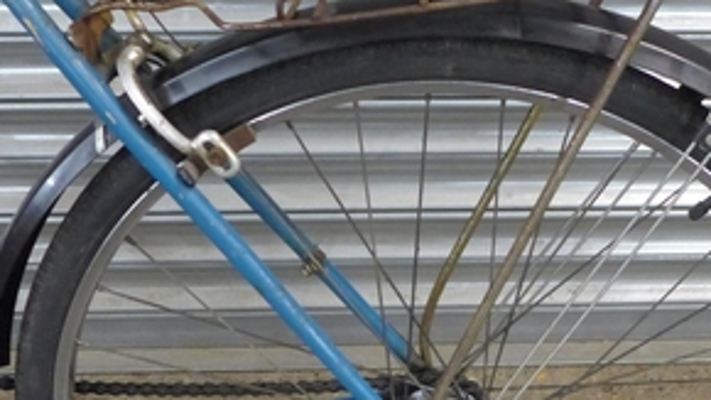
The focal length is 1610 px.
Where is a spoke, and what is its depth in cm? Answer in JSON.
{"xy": [359, 234], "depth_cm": 141.7}
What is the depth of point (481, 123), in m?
1.43
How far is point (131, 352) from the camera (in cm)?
160.9
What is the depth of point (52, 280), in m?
1.07
